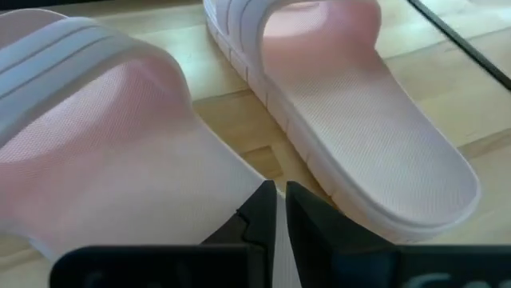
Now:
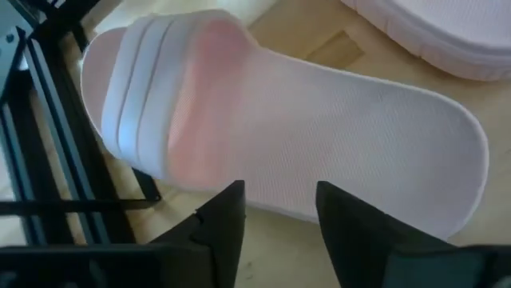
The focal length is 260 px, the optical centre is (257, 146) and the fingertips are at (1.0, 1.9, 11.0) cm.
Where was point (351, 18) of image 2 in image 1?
[280, 139]
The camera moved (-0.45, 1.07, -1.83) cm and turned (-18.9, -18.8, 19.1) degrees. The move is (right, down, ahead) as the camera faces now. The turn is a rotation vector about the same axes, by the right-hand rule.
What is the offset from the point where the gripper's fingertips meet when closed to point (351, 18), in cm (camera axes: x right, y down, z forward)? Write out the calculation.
Same point in image 1: (280, 139)
Lens distortion: small
Corrected for the turn = (280, 139) rotated by (18.9, 18.8, -19.1) degrees = (356, 21)
Disparity in x = 356 - 351 = 5 px, too small to triangulate
Depth by eye ≈ 16.8 cm
Right of the camera ≈ 6.2 cm
Down from the camera ≈ -8.4 cm
Offset = (right, down, depth) - fingertips = (6.2, -8.4, 16.8) - (1.0, 1.9, 11.0) = (5.2, -10.3, 5.8) cm
Would closing now pinch that exact spot? no
